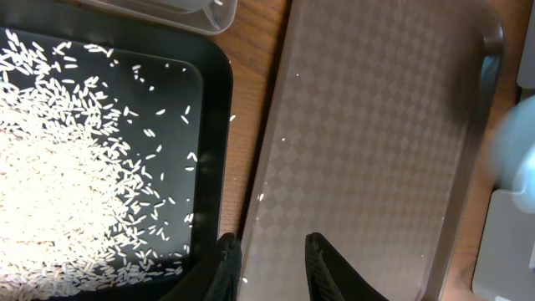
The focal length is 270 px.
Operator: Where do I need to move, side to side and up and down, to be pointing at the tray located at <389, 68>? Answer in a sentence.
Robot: Lining up the fingers on the tray located at <389, 68> means moving them 12.3 centimetres right and 2.6 centimetres up.
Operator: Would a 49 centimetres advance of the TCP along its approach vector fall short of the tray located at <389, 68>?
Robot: No.
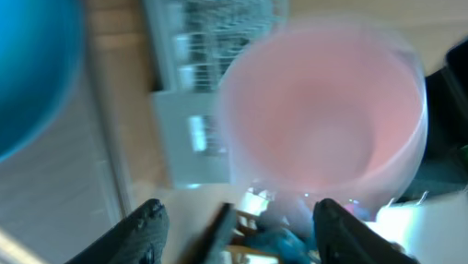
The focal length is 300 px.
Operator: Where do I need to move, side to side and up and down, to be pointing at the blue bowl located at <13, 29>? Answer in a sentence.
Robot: Lining up the fingers on the blue bowl means moving them 17.6 centimetres left and 2.6 centimetres up.
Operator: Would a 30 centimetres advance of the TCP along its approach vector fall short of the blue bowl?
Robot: No.
